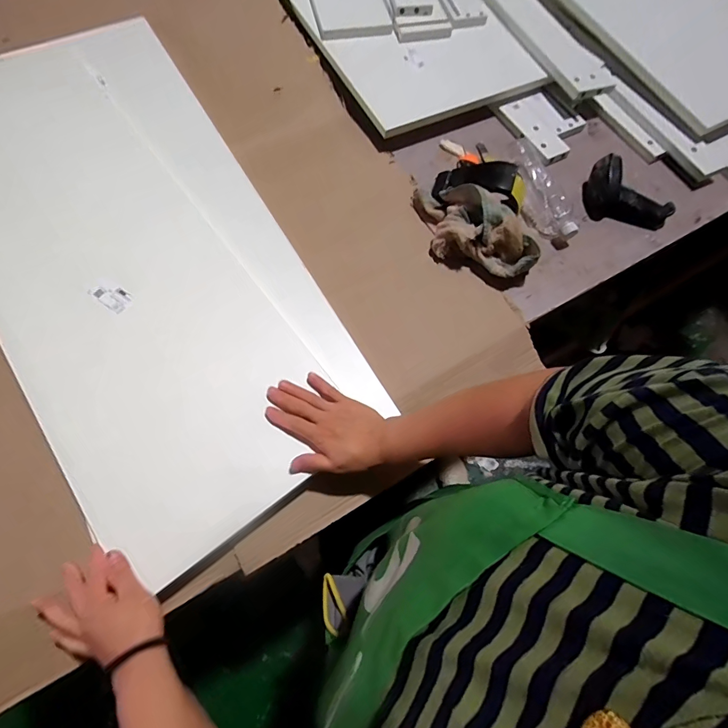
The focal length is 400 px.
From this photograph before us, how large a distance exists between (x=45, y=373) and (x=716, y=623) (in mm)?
716

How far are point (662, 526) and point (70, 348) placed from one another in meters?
0.699

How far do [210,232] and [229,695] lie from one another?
1.184 meters

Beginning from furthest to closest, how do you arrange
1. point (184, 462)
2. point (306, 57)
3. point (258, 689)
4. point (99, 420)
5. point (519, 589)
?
point (258, 689)
point (306, 57)
point (184, 462)
point (99, 420)
point (519, 589)

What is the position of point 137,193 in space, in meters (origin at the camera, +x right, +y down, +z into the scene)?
(-0.365, -0.274, 0.649)

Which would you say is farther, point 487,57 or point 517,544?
point 487,57

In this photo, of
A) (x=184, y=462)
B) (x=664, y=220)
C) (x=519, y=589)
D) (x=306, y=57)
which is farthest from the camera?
(x=306, y=57)

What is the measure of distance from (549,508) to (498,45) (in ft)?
3.355

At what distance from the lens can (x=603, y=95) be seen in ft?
2.888

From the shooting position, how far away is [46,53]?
2.705ft

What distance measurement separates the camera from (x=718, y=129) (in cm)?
93.2

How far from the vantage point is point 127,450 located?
62.7cm

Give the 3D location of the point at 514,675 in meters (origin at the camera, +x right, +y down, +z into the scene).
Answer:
(0.069, 0.142, 0.183)

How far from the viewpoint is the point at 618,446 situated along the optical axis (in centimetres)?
23.3

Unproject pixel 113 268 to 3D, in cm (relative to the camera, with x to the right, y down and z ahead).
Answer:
(-38.2, -14.6, 61.5)

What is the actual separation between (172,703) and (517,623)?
0.349 m

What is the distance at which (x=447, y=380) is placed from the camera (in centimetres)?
63.2

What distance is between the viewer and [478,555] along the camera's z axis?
0.234 meters

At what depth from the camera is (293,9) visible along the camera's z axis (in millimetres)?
878

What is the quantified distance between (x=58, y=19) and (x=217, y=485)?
1.087 meters

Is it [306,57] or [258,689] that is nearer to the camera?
[306,57]

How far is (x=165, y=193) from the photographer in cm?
66.1
